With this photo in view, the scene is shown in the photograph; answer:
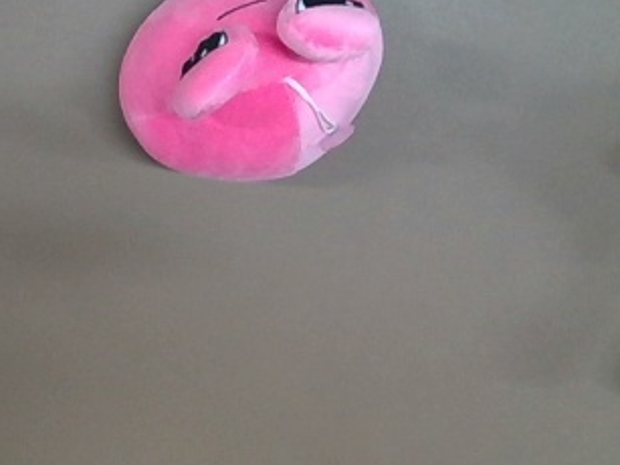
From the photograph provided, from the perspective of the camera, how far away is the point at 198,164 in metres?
0.562

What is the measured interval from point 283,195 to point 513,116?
0.651ft

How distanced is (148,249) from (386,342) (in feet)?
0.736

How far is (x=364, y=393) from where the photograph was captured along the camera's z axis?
0.714 metres

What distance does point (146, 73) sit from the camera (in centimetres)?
54.5

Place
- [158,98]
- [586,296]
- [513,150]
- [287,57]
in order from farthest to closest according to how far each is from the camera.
[586,296] > [513,150] > [158,98] > [287,57]

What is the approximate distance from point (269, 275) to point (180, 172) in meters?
0.117

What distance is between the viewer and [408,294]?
695 millimetres

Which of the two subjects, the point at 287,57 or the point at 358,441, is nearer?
the point at 287,57

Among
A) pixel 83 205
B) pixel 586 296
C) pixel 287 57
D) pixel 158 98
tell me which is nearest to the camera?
pixel 287 57

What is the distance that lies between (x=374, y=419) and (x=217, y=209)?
9.51 inches

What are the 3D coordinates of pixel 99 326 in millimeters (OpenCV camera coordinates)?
(-183, 81, 662)

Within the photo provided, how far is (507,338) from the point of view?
720 mm

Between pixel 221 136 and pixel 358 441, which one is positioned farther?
pixel 358 441

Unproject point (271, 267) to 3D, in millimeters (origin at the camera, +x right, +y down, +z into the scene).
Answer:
(-35, 30, 671)

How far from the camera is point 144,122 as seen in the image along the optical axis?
22.02 inches

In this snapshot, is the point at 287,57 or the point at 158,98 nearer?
the point at 287,57

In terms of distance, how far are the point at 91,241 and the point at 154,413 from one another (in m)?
0.168

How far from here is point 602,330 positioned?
731mm

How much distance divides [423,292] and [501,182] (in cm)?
11.3

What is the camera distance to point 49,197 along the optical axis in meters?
0.626

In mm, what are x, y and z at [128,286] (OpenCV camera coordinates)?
(-156, 46, 656)

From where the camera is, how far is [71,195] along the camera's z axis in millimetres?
628
